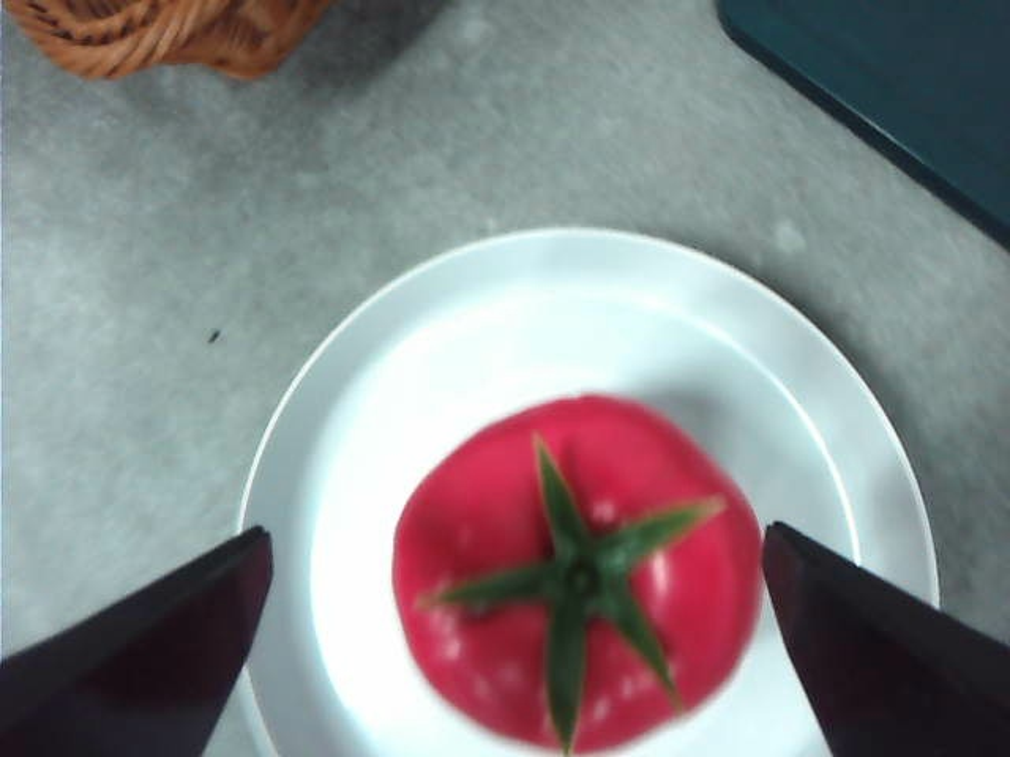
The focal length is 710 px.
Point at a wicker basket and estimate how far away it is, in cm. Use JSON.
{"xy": [158, 32], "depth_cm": 19.7}
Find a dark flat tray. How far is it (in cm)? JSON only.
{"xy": [884, 78], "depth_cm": 20.0}
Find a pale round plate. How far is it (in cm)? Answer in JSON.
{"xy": [474, 346], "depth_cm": 21.7}
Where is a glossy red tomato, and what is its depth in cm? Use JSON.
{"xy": [575, 568], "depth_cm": 13.9}
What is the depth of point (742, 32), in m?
0.210
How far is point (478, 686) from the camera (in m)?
0.139
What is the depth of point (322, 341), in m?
0.236
